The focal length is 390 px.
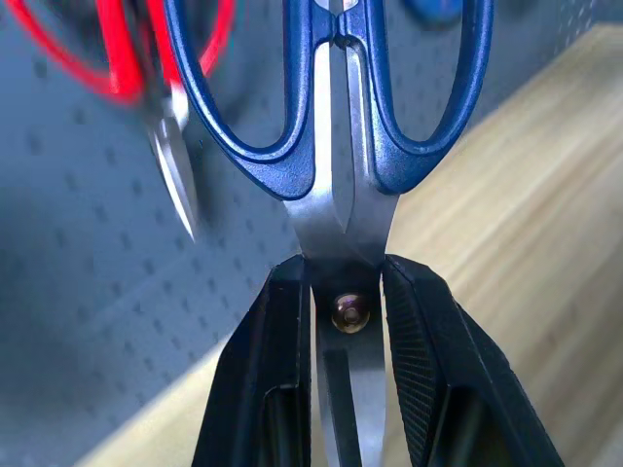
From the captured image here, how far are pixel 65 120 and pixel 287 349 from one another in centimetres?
18.7

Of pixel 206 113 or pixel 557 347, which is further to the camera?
pixel 557 347

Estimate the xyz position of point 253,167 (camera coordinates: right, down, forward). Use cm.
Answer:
(-1.2, -1.5, 8.4)

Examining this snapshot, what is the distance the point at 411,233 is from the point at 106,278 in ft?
0.785

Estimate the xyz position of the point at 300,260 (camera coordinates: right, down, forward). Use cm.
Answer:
(-0.2, 0.6, 9.5)

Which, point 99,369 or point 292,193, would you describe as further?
point 99,369

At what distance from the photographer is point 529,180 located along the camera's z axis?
13.28 inches

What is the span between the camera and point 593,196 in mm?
307

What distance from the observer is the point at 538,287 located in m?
0.269

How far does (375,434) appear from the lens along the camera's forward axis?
10.7cm

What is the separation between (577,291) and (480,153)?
17.1cm

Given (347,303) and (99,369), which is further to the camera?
(99,369)

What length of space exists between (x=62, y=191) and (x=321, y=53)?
0.597 ft

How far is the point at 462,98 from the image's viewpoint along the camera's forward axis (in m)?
0.086

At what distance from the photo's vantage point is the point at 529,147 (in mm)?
364

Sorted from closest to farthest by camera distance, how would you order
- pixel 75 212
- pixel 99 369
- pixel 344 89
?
pixel 344 89, pixel 75 212, pixel 99 369

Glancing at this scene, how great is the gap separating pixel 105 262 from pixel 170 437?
14.3cm

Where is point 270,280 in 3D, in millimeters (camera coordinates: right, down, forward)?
(-9, 10, 86)

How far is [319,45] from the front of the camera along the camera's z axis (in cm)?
8.3

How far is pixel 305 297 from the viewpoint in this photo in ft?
0.265

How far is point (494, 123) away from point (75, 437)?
480 mm

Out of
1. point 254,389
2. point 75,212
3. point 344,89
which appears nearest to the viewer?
point 254,389

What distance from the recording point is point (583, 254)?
27.6 centimetres
